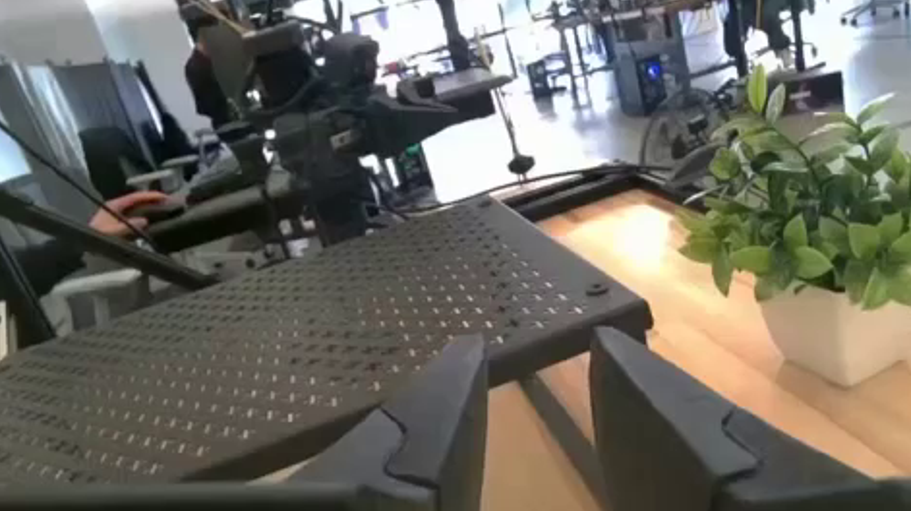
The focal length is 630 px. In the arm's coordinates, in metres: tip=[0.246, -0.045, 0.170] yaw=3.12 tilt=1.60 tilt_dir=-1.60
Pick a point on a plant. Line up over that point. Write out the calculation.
Plant: at (834, 211)
Going straight down, the gripper lands: below the picture
Offset right in the picture ≈ 0.157 m
Offset up in the picture ≈ 0.218 m
Picture right, in the arm's axes = (cos(yaw), sin(yaw)) = (cos(3.12), sin(3.12)) = (-1.000, 0.022)
Picture up, in the arm's axes = (-sin(yaw), cos(yaw)) = (-0.022, -1.000)
Move = offset right × picture right + offset up × picture up = 0.157 × (-1.000, 0.022) + 0.218 × (-0.022, -1.000) = (-0.162, -0.215) m
New position = tip + move = (0.246, -0.045) + (-0.162, -0.215) = (0.084, -0.260) m
Length of the move = √((-0.162)² + (-0.215)²) = 0.269 m
Already lined up (within 0.02 m)? 0.269 ≥ 0.02, so no
